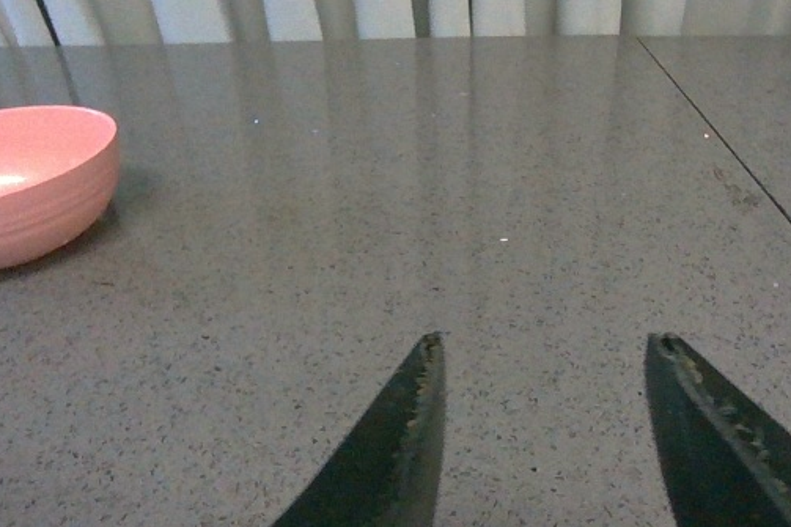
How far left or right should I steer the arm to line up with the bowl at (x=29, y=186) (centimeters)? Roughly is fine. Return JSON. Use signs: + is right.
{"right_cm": -22}
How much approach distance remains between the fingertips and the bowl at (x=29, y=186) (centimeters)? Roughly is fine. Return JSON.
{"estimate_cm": 19}
